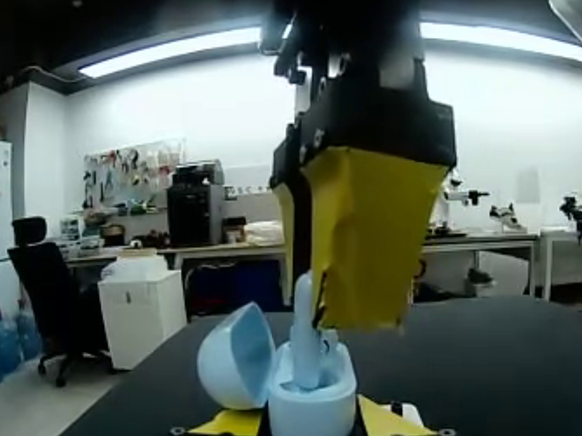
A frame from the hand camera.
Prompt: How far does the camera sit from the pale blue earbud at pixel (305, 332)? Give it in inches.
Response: I'd estimate 3.6 in.

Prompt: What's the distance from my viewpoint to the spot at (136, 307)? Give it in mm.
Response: I'd say 2054 mm.

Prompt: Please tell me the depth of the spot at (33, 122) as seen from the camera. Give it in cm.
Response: Maybe 295.2 cm.

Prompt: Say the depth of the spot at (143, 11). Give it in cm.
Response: Close to 285.3 cm.

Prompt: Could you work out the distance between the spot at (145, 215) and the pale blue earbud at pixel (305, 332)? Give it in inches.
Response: I get 135.9 in.

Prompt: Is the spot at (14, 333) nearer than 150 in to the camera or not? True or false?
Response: True

